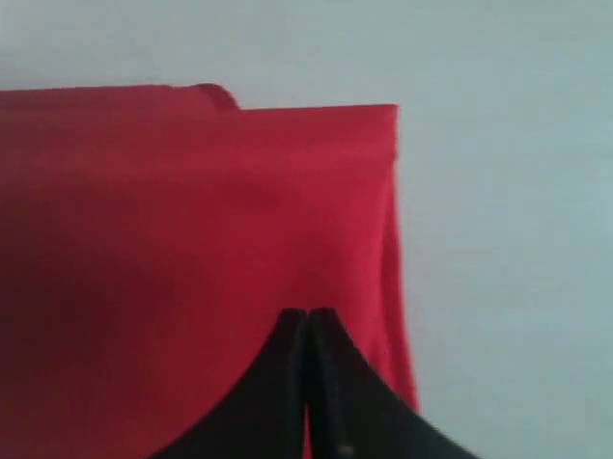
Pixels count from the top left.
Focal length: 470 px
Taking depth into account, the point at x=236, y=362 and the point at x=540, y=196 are 13.4 centimetres apart.
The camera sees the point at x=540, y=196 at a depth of 18.7 centimetres.
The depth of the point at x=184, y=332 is 18.4 centimetres.
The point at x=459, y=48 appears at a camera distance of 18.7 centimetres.
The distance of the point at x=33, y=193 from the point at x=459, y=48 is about 17.4 centimetres.
